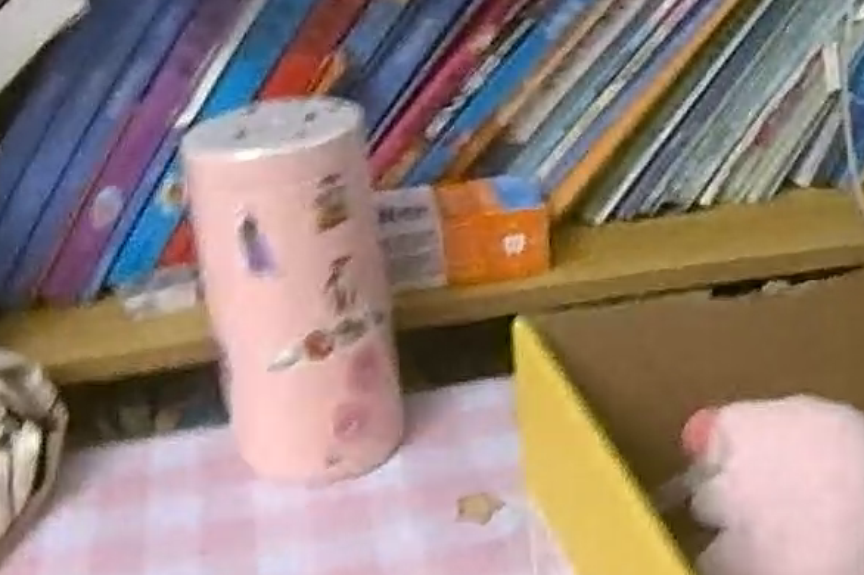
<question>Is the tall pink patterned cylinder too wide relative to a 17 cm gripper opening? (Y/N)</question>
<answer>N</answer>
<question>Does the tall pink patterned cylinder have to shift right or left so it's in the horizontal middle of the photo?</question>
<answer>right</answer>
